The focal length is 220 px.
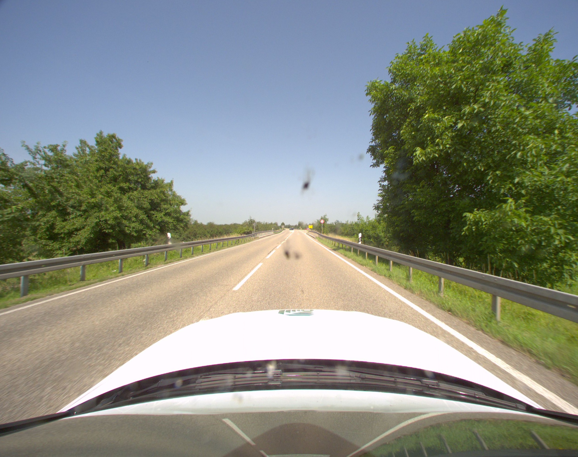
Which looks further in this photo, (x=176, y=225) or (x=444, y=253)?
(x=176, y=225)

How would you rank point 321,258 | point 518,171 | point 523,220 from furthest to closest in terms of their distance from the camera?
point 321,258
point 518,171
point 523,220

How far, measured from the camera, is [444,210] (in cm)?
834

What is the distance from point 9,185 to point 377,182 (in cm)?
1635

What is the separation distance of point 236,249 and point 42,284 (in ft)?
34.2

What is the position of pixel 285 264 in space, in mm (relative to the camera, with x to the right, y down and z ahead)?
(-325, 1584, 9263)

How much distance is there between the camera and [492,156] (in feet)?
21.4

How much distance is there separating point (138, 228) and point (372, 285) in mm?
12248

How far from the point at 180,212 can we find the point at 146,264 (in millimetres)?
7213

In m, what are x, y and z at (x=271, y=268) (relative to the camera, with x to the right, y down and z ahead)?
(-0.84, 1.57, 8.44)

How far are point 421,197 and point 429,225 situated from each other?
6.71 feet

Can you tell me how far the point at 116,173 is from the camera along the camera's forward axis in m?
13.2

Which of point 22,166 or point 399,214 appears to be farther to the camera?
point 399,214

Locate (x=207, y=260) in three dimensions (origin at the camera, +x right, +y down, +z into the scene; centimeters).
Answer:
(-424, 161, 1071)

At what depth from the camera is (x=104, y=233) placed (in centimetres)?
1158

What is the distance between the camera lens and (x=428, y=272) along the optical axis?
17.2 feet

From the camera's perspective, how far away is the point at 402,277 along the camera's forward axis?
20.6 feet

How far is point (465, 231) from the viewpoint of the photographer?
7.29m

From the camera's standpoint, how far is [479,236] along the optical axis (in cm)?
733

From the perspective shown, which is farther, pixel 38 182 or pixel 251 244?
pixel 251 244

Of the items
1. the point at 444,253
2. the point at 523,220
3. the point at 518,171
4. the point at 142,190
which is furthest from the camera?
the point at 142,190

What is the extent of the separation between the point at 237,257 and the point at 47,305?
24.7 ft

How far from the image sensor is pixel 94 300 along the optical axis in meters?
4.70
